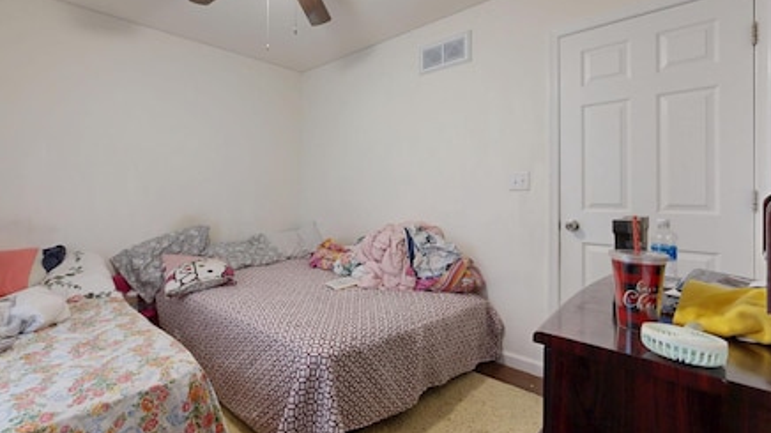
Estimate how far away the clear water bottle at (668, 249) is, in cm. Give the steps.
Opposite edges: (663, 218), (668, 286)
Actual size ≈ 20.3 cm
Apparent size = √((668 - 663)² + (286 - 218)²) = 68 px
Focal length ≈ 390 px
Depth = focal length · actual size / apparent size = 390 · 20.3 / 68 = 116.4 cm
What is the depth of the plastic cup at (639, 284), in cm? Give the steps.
Opposite edges: (637, 252), (637, 328)
Actual size ≈ 14.0 cm
Apparent size = 328 - 252 = 76 px
Depth = focal length · actual size / apparent size = 390 · 14.0 / 76 = 71.8 cm
